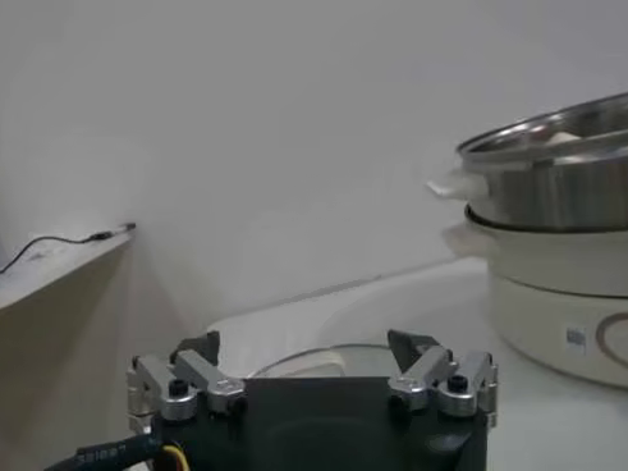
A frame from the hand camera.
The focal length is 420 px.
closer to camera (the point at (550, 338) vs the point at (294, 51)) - the point at (550, 338)
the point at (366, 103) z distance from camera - 71 cm
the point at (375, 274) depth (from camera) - 78 cm
